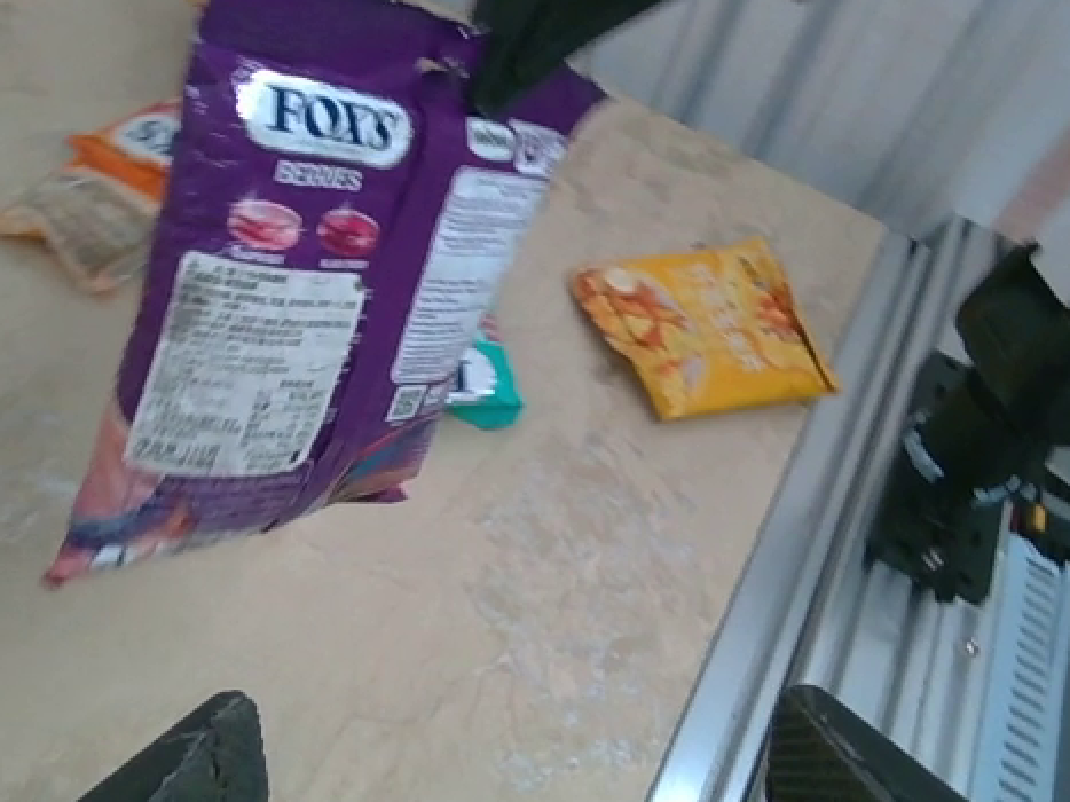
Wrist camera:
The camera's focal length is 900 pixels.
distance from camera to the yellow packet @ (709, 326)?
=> 57.3 cm
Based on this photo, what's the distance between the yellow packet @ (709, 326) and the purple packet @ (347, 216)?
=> 40.2 cm
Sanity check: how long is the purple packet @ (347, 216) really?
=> 14.6 cm
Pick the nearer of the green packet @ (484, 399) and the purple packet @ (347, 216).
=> The purple packet
